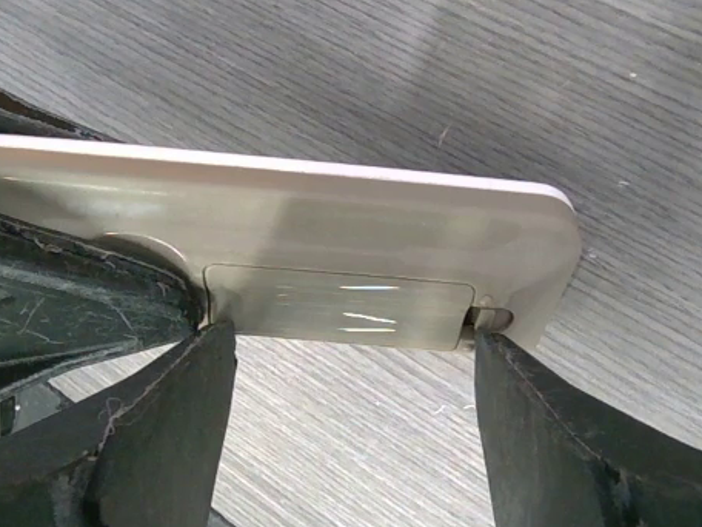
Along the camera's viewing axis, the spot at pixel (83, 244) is 13.0 cm out.
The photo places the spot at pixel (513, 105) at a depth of 15.1 cm.
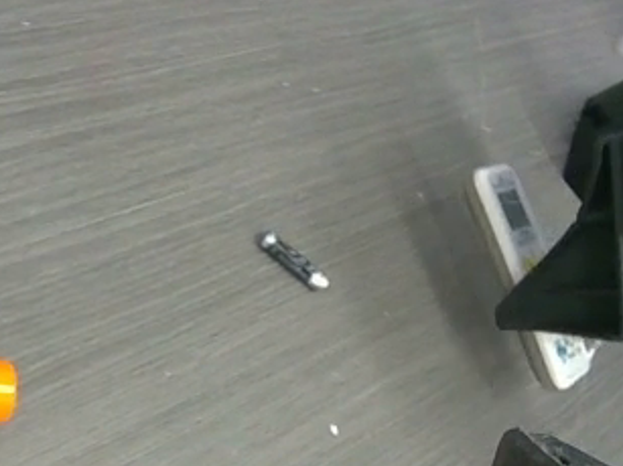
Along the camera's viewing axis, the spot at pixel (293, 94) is 52.4 cm out.
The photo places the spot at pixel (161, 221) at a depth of 43.6 cm.
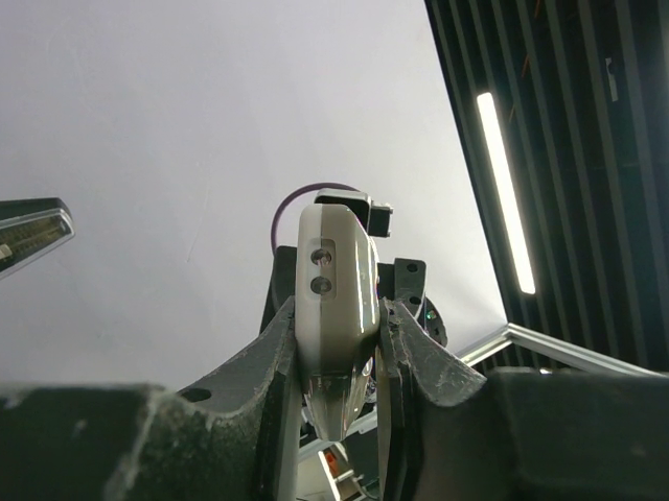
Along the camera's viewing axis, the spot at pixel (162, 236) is 77.0 cm out.
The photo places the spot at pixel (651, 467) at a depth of 3.0 cm.
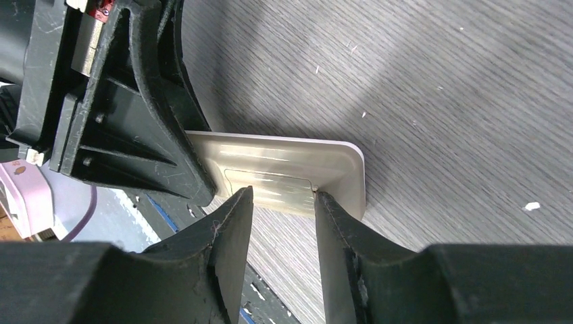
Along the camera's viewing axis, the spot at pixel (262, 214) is 22.4 cm out.
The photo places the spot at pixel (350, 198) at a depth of 14.9 cm.
